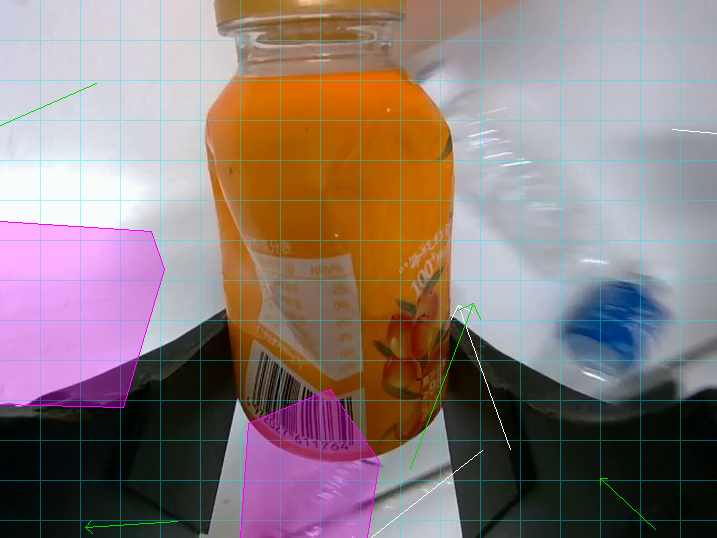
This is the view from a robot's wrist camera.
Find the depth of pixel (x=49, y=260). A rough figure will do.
The camera sees pixel (x=49, y=260) at a depth of 25 centimetres.

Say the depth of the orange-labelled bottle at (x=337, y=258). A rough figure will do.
The orange-labelled bottle at (x=337, y=258) appears at a camera distance of 9 centimetres.

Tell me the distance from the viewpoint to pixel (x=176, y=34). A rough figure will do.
Pixel (x=176, y=34) lies at roughly 27 centimetres from the camera.

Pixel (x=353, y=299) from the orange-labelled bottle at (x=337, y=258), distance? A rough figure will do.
From pixel (x=353, y=299) to the orange-labelled bottle at (x=337, y=258) it is 1 centimetre.

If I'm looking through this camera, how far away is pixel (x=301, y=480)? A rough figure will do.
In this image, the depth of pixel (x=301, y=480) is roughly 33 centimetres.

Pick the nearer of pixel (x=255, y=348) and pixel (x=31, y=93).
Of pixel (x=255, y=348) and pixel (x=31, y=93), the lower depth value goes to pixel (x=255, y=348).

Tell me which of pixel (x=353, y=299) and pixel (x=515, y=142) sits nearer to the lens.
Between pixel (x=353, y=299) and pixel (x=515, y=142), the one that comes first in depth is pixel (x=353, y=299).

